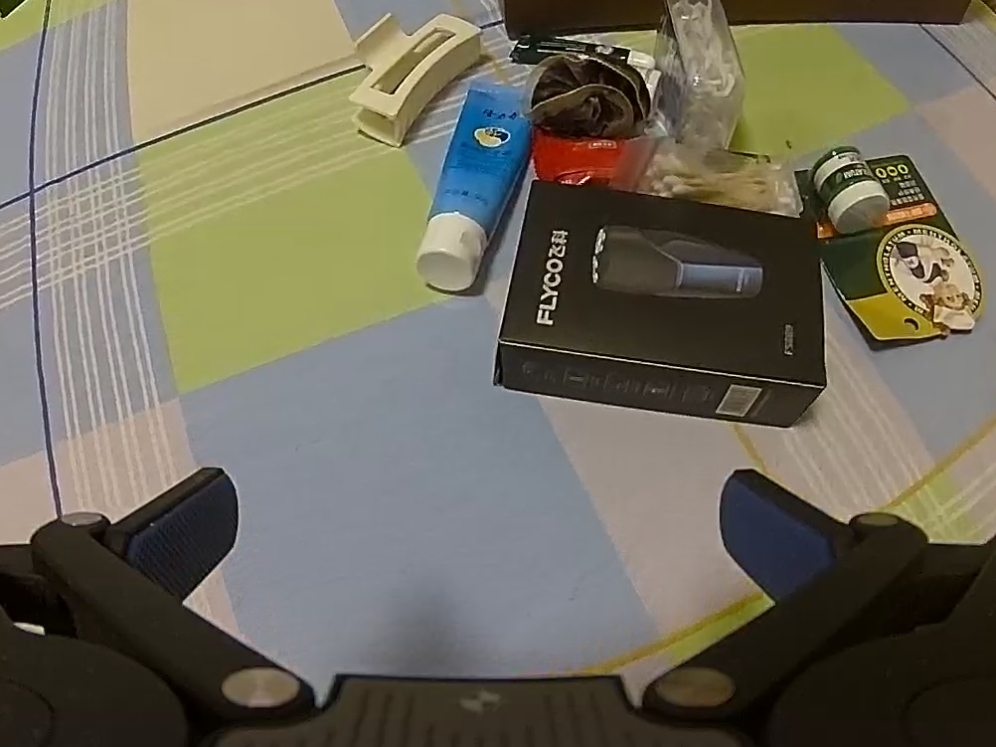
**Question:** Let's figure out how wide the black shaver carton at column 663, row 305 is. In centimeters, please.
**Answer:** 8.8 cm

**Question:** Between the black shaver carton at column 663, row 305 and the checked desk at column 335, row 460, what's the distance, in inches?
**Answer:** 5.7 in

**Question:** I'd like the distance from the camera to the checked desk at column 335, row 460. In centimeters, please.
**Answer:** 29.7 cm

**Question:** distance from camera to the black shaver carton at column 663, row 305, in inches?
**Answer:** 10.9 in

